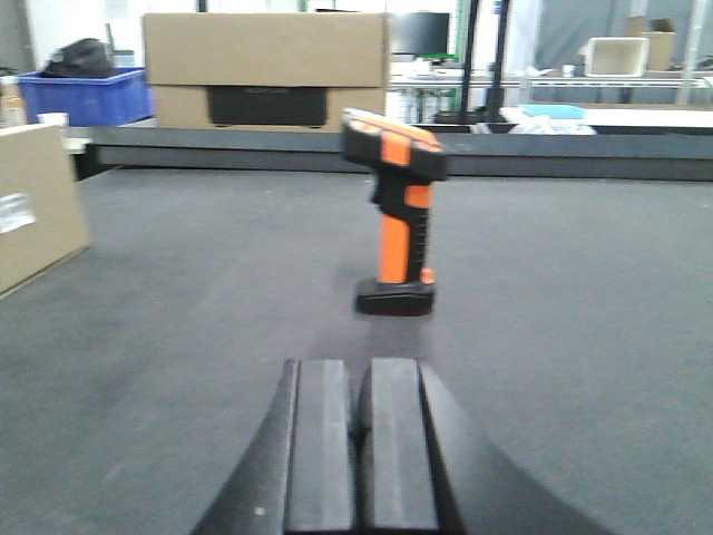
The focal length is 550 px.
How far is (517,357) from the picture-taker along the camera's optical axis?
1.496 feet

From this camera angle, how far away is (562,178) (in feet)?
3.542

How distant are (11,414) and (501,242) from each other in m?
0.566

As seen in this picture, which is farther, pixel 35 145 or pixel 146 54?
pixel 146 54

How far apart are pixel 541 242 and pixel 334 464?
2.272 feet

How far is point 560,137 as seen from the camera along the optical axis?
1.071 metres

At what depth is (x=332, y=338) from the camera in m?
0.484

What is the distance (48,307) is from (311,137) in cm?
69.0

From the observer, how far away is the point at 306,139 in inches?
44.67

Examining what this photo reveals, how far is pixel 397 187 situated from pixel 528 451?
0.790 feet

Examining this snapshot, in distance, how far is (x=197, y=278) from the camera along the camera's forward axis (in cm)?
61.2

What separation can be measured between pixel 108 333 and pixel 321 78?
0.779 meters

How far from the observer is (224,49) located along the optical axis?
3.648 feet

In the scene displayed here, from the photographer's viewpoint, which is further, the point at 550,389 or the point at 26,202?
the point at 26,202

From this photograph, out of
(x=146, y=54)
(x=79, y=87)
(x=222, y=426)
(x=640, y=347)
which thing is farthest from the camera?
(x=79, y=87)

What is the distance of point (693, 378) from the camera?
426mm

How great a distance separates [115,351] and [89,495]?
0.167 meters

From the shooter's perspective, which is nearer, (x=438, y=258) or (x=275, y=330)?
(x=275, y=330)

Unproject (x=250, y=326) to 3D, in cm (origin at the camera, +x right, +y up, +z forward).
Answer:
(-9.9, -6.9, 50.6)

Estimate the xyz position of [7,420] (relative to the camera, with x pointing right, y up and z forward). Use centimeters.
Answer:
(-23.7, -11.5, 37.5)

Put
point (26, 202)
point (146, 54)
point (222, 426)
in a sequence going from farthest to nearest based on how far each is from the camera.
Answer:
point (146, 54)
point (26, 202)
point (222, 426)

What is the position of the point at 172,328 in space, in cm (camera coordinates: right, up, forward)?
(-16.8, -7.0, 50.0)

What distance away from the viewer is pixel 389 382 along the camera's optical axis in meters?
0.103
